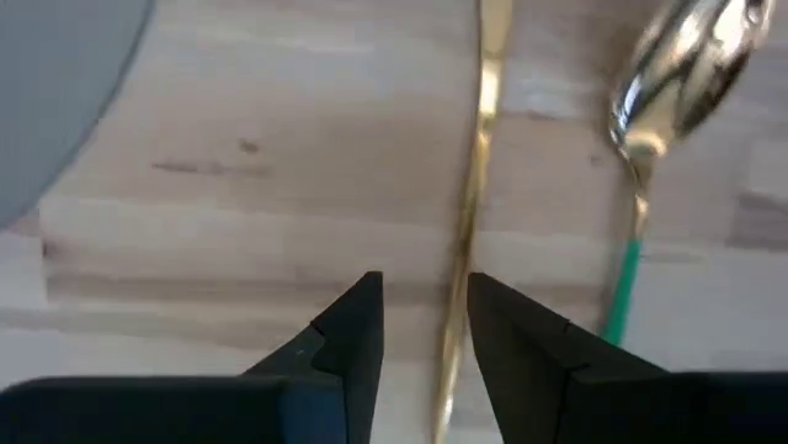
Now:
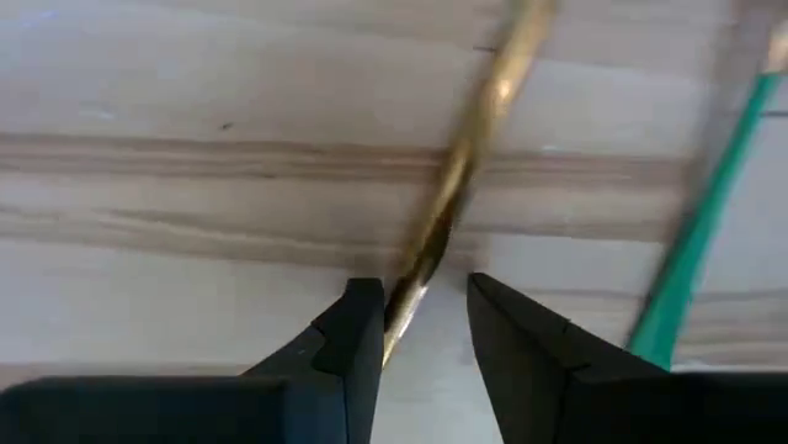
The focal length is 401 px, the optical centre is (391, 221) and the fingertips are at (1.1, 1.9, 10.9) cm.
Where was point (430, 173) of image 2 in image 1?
[439, 301]
